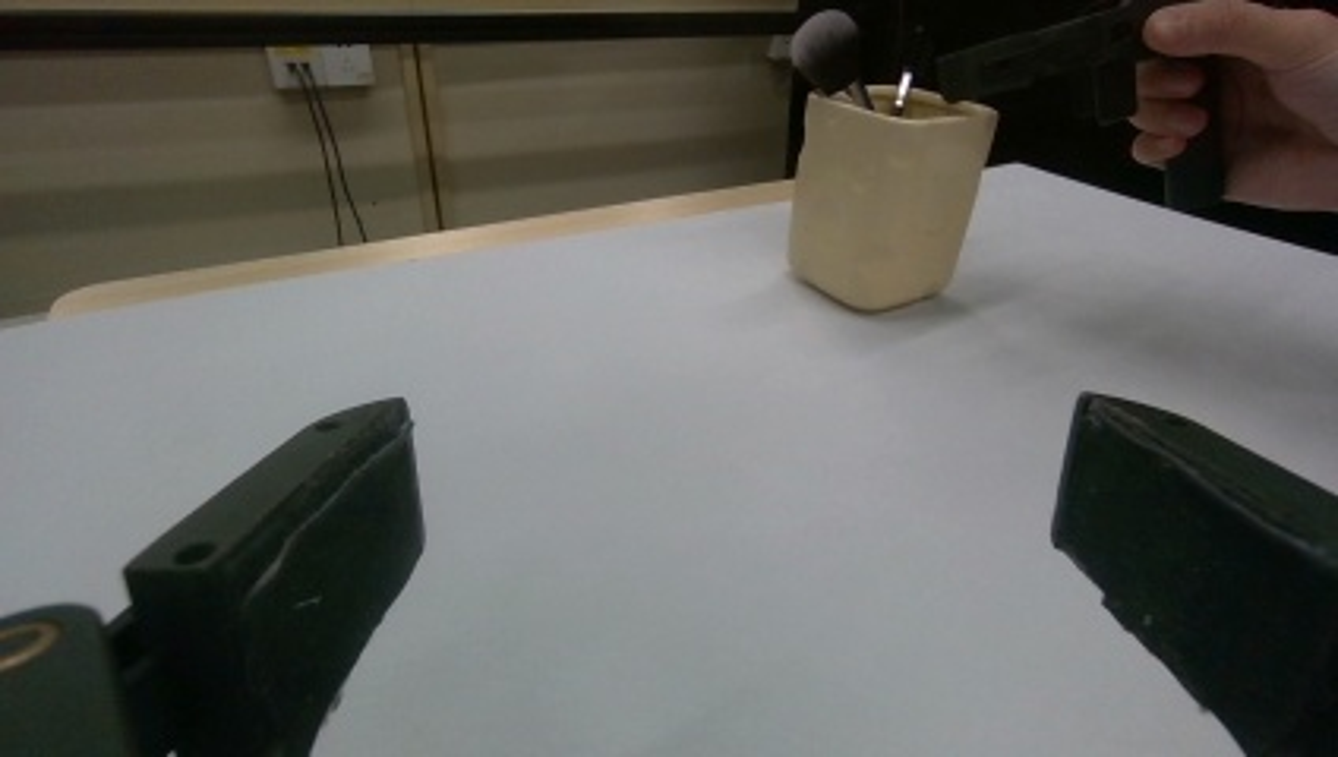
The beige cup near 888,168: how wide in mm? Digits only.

97

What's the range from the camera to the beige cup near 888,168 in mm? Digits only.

343

